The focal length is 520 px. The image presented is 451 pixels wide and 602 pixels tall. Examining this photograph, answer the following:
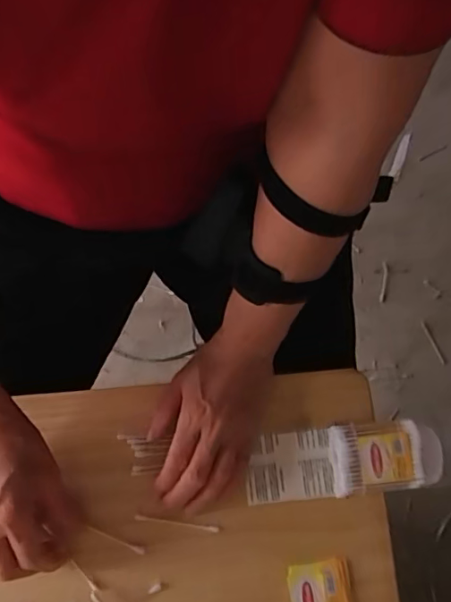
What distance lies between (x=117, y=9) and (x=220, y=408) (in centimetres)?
28.1

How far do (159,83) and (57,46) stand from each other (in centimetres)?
5.3

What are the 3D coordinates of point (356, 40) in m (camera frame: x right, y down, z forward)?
(0.058, -0.115, 0.249)

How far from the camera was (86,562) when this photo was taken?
403mm

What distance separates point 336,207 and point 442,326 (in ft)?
2.526

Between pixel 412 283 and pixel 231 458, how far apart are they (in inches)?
28.70

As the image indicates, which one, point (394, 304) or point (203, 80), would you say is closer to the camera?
point (203, 80)

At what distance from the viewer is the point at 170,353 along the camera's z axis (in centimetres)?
95.3

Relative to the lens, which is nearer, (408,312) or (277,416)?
(277,416)

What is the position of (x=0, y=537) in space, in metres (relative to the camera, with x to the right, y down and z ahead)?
(-0.164, 0.172, 0.355)

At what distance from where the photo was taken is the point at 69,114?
339 mm

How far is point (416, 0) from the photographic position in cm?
22.9

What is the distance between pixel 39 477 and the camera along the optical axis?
1.227 ft

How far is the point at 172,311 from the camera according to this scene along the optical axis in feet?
3.209

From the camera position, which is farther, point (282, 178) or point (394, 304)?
point (394, 304)

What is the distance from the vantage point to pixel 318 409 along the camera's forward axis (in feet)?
1.493

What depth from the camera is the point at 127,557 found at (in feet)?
1.341

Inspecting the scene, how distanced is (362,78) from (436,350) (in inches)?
31.96

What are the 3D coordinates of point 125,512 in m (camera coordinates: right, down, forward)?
(-0.085, 0.181, 0.422)

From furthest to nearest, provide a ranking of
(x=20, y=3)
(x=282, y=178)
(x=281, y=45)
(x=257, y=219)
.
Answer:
(x=257, y=219) > (x=282, y=178) > (x=281, y=45) > (x=20, y=3)

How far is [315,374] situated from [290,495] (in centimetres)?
10.9

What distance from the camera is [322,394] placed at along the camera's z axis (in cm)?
46.0

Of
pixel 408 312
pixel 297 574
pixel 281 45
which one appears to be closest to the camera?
pixel 281 45
